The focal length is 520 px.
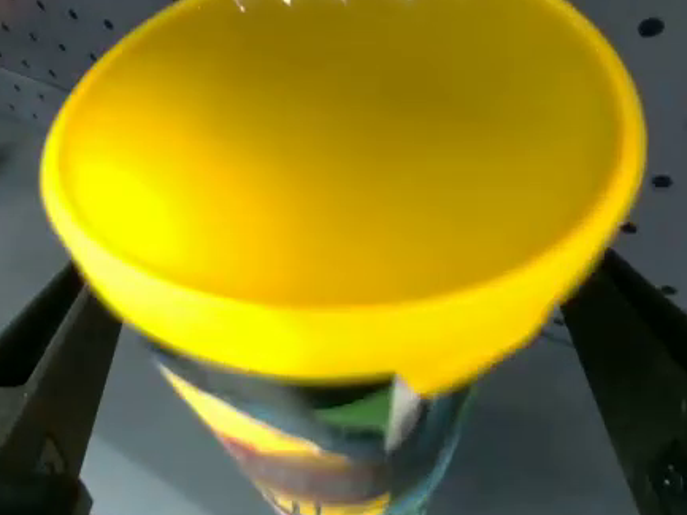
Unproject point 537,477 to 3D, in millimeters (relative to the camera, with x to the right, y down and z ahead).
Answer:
(83, 96, 232)

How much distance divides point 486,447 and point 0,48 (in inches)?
14.56

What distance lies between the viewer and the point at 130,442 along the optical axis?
237mm

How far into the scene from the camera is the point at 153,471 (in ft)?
0.75

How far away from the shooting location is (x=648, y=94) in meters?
0.17

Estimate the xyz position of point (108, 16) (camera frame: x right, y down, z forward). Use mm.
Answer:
(-120, -124, 255)

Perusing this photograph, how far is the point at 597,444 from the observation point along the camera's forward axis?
242mm

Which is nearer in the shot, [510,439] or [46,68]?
[510,439]

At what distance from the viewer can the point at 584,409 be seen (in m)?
0.25

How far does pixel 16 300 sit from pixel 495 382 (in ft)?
0.87

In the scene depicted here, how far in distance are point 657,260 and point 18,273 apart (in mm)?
327

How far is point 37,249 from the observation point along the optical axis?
0.30 m

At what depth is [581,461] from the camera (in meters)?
0.24

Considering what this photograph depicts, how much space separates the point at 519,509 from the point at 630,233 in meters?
0.12

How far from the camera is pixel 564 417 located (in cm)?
24.9

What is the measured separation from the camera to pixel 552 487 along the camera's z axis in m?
0.23

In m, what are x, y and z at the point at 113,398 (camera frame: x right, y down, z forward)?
(-0.115, 0.071, 0.250)

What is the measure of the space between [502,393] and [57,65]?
1.030ft

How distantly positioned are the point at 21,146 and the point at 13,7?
0.352ft
